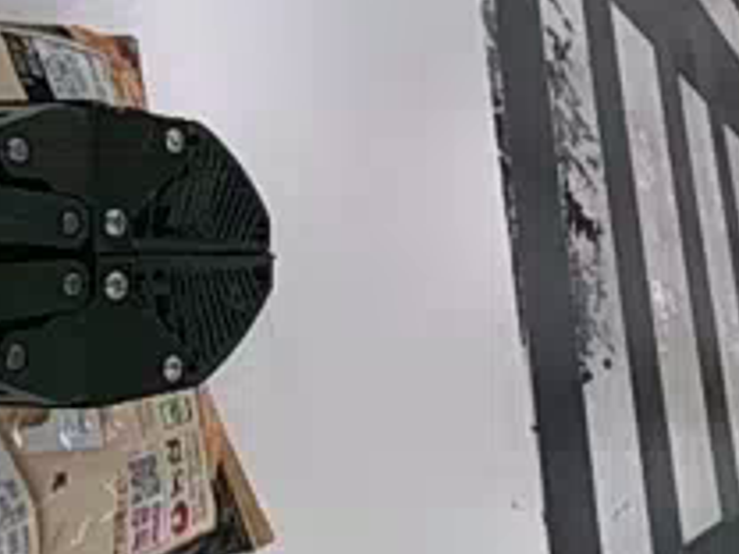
Compared with the spot at pixel (559, 509), is the spot at pixel (687, 154) closer to the camera?
(A) No
(B) Yes
(A)
How far does the spot at pixel (403, 179) sit from the spot at pixel (687, 154)?
(A) 23.2 feet
(B) 12.2 feet
(C) 44.4 feet
(D) 6.4 feet
(B)
How far back is the spot at pixel (616, 104) relative to the spot at pixel (591, 310), as seen by the camera?
(A) 1.2 feet
(B) 1.8 feet
(B)
Distance, the spot at pixel (559, 509) to the spot at pixel (527, 275)?
(A) 0.6 feet
(B) 2.1 feet
(C) 1.1 feet
(B)
Depth estimate for the spot at pixel (541, 381), please.
(A) 3.2 feet
(B) 14.5 feet
(C) 30.6 feet
(D) 6.9 feet
(D)
Which is further into the scene, the spot at pixel (403, 179) or the spot at pixel (527, 275)?
(A) the spot at pixel (527, 275)
(B) the spot at pixel (403, 179)
(A)
